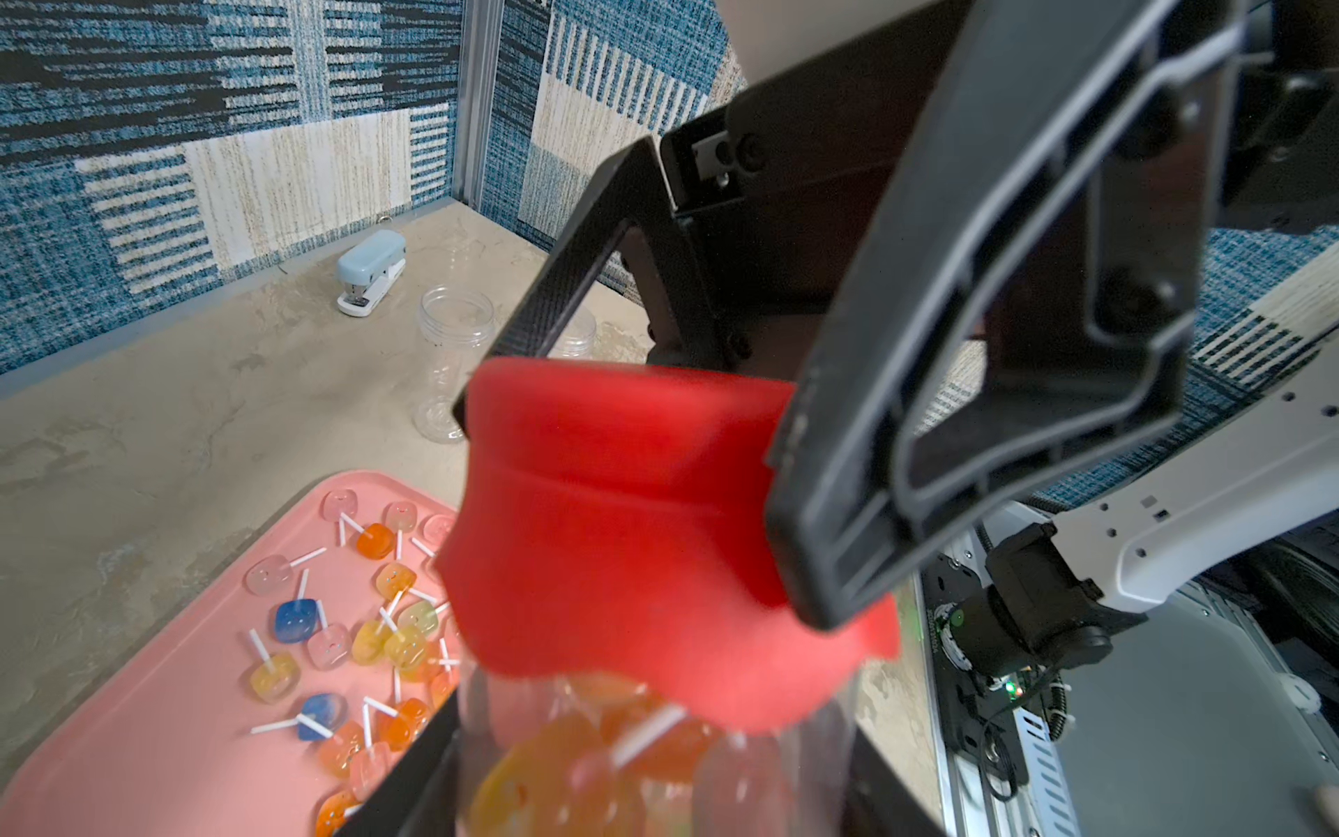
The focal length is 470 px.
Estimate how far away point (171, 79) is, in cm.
35.1
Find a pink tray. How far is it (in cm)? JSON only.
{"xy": [150, 765], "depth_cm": 22.5}
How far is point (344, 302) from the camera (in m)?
0.458
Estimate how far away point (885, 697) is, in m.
0.384
